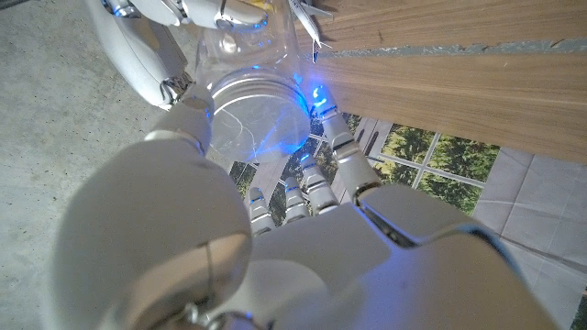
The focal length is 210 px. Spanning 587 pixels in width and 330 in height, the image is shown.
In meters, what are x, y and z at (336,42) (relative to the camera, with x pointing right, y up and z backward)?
(0.093, 0.231, -0.405)

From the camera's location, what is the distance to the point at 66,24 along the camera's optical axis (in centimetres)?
63.3

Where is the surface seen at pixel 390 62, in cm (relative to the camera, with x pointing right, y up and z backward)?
(18.6, 18.0, -37.6)

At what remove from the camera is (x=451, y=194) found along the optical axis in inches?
17.65

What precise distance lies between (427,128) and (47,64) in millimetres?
1104

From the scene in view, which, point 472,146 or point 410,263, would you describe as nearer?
point 410,263

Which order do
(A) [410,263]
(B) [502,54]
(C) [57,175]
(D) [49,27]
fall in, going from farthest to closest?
(C) [57,175] > (D) [49,27] > (B) [502,54] > (A) [410,263]

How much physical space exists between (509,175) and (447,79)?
0.233 m

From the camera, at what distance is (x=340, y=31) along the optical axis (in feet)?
1.219

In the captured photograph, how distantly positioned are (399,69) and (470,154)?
0.250m

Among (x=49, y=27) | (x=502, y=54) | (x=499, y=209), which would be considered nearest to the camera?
(x=502, y=54)

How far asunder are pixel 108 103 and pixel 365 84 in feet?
2.816

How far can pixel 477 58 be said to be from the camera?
11.11 inches

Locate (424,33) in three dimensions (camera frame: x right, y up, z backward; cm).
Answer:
(19.2, 17.8, -29.1)

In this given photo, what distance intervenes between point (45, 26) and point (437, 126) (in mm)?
1114

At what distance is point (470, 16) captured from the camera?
242 millimetres

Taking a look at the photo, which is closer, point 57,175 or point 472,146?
point 472,146

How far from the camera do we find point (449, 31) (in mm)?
270

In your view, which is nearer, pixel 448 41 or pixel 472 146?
pixel 448 41

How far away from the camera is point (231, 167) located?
106.1cm

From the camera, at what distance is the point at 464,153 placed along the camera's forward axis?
459 millimetres

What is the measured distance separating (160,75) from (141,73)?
0.016m

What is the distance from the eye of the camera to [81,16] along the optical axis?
2.121 ft
